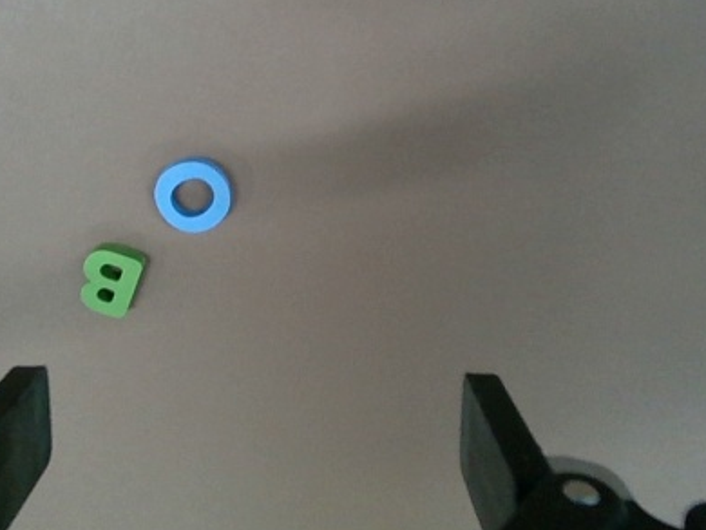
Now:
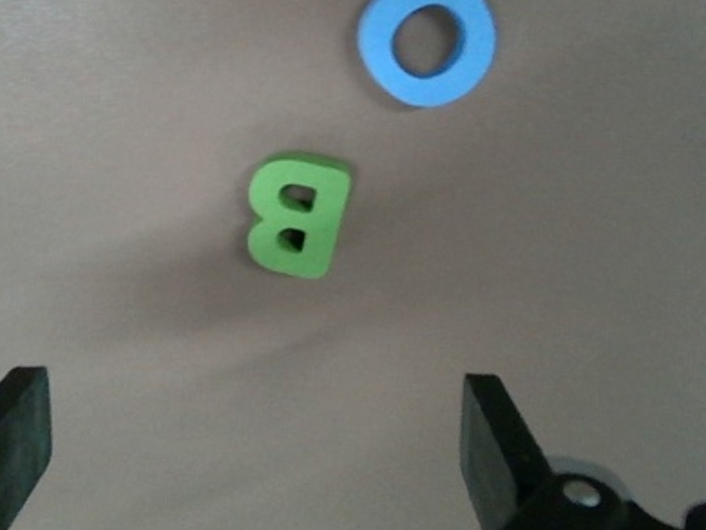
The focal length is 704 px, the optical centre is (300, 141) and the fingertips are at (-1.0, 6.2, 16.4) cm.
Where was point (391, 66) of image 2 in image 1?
[170, 208]
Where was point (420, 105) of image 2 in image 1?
[185, 231]
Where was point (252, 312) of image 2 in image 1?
[80, 332]
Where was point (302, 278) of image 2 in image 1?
[111, 316]
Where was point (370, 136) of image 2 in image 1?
[159, 241]
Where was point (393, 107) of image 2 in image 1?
[174, 227]
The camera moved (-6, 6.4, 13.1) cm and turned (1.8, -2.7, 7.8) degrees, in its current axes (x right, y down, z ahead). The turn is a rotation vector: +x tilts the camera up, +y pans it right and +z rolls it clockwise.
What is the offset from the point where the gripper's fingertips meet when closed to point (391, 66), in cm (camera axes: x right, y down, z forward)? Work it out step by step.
Same point in image 1: (170, 208)
Lens distortion: small
With the camera's turn undone = (170, 208) rotated by (-1.8, 2.7, -7.8) degrees = (215, 245)
Disparity in y = 245 - 66 = 179 px
Pixels from centre = 245 - 141 = 104 px
Depth = (focal length * move down - pixels from centre * move ahead) / disparity = (704 * 6.4 - 104 * 13.1) / 179 = (4505.6 - 1362.4) / 179 = 3143.2 / 179 = 17.6 cm
Right of the camera = (x - centre x) * depth / focal length = (391 - 300) * 17.6 / 704 = 2.3 cm
Down from the camera = (y - centre y) * depth / focal length = (66 - 141) * 17.6 / 704 = -1.9 cm
Offset = (right, down, depth) - fingertips = (2.3, -1.9, 17.6) - (-1.0, 6.2, 16.4) = (3.3, -8.1, 1.2) cm
Would the fingertips close on that exact spot? no
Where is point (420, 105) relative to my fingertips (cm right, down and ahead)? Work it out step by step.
Same point in image 1: (185, 231)
Lens distortion: small
With the camera's turn undone = (185, 231) rotated by (-1.8, 2.7, -7.8) degrees = (233, 265)
Disparity in x = 233 - 420 = -187 px
Pixels from centre = 233 - 300 = -67 px
Depth = (focal length * move right - pixels from centre * move ahead) / disparity = (704 * (-6) - (-67) * 13.1) / (-187) = (-4224 - (-877.7)) / (-187) = -3346.3 / (-187) = 17.9 cm
Right of the camera = (x - centre x) * depth / focal length = (420 - 300) * 17.9 / 704 = 3.1 cm
Down from the camera = (y - centre y) * depth / focal length = (105 - 141) * 17.9 / 704 = -0.9 cm
Offset = (right, down, depth) - fingertips = (3.1, -0.9, 17.9) - (-1.0, 6.2, 16.4) = (4.1, -7.1, 1.5) cm
Would the fingertips close on that exact spot? no
